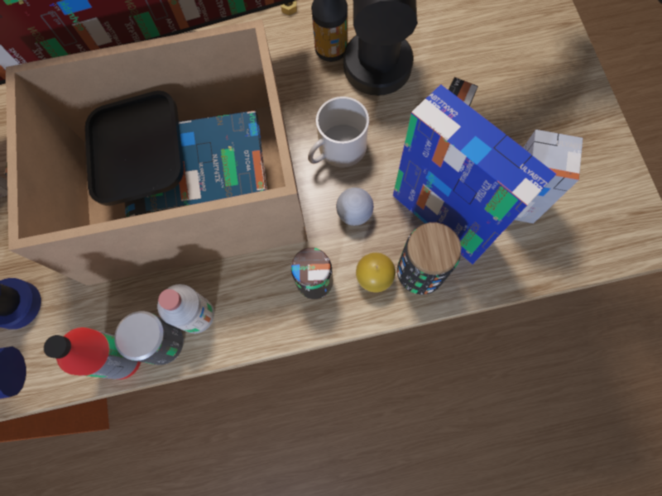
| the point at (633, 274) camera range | 884 millimeters. |
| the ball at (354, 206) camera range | 865 millimeters. |
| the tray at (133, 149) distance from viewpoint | 851 millimeters. |
